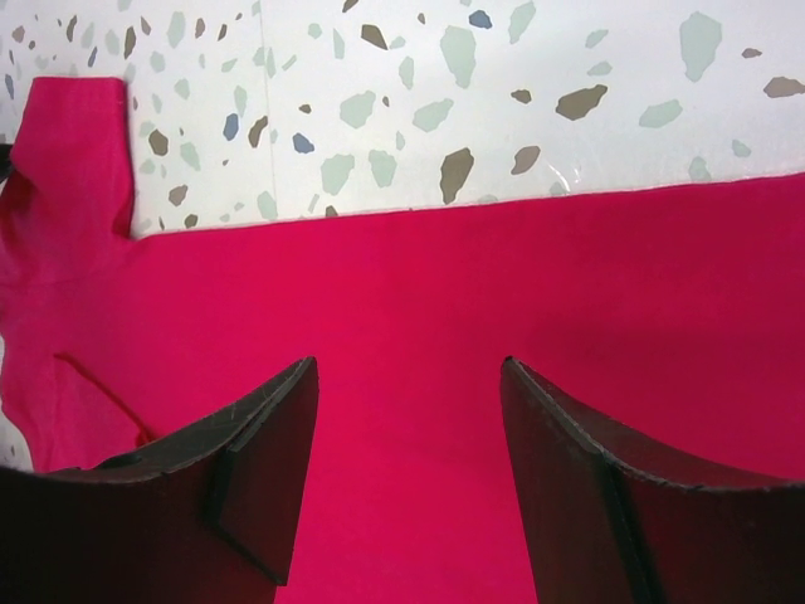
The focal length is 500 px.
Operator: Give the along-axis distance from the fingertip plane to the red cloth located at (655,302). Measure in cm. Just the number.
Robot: 4.0
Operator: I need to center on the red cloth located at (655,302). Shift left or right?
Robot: right
